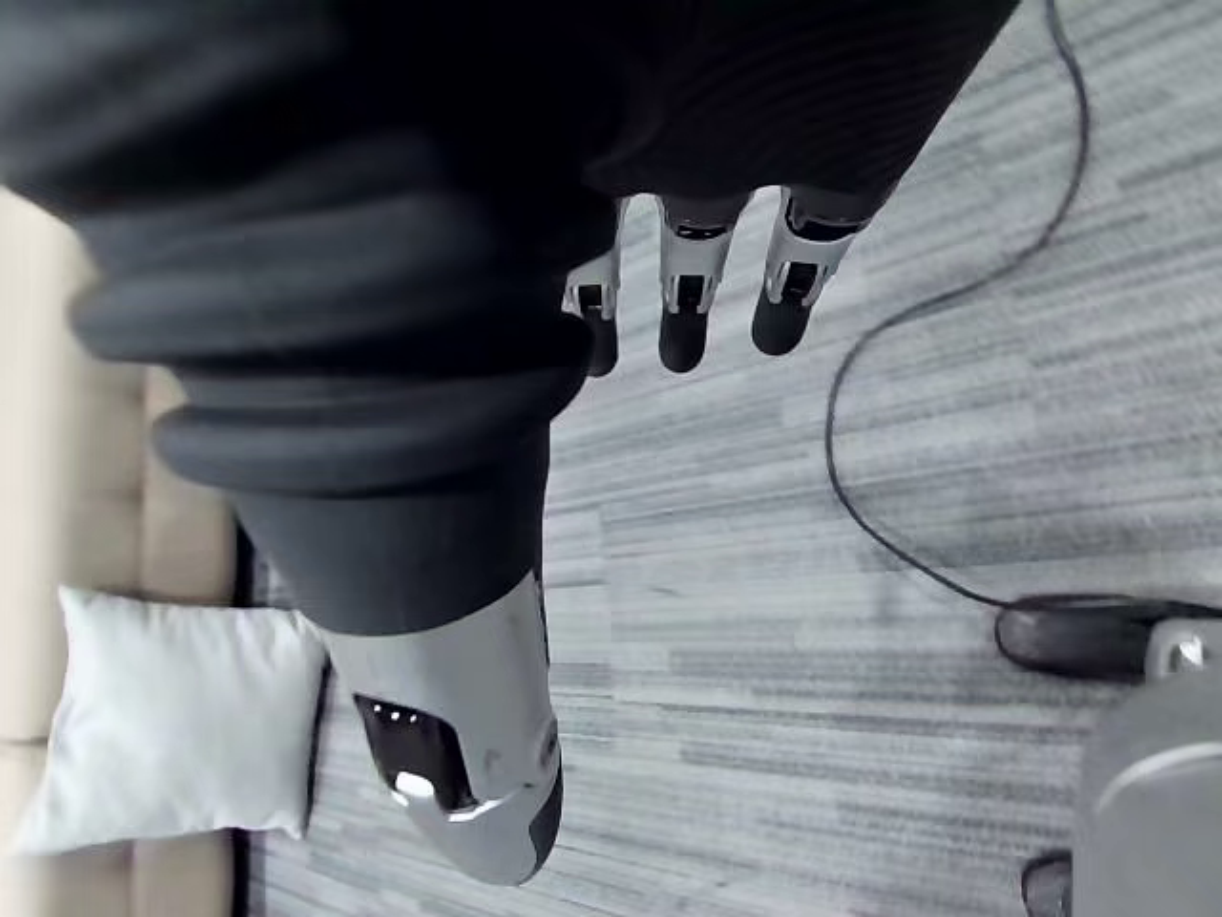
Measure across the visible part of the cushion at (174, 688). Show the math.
Physical size ~ 37.3 cm
Endpoints: (159, 838), (183, 606)
Apparent size = sqrt((183 - 159)**2 + (838 - 606)**2) = 233 px
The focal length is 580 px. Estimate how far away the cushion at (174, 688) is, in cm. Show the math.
Distance from the camera = focal length * physical size / apparent size = 580 * 37.3 / 233 = 92.8 cm
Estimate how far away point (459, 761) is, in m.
0.078
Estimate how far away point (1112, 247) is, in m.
0.512
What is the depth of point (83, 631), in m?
0.942
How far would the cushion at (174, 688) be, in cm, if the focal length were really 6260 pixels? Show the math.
Distance from the camera = focal length * physical size / apparent size = 6260 * 37.3 / 233 = 1002.1 cm
